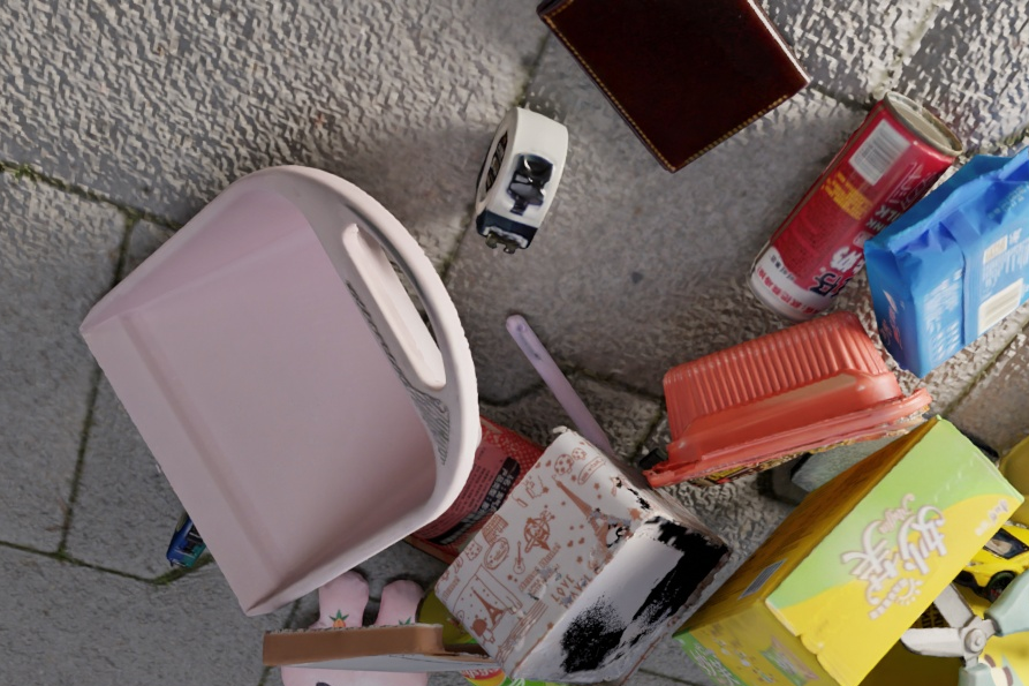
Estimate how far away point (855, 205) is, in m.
0.583
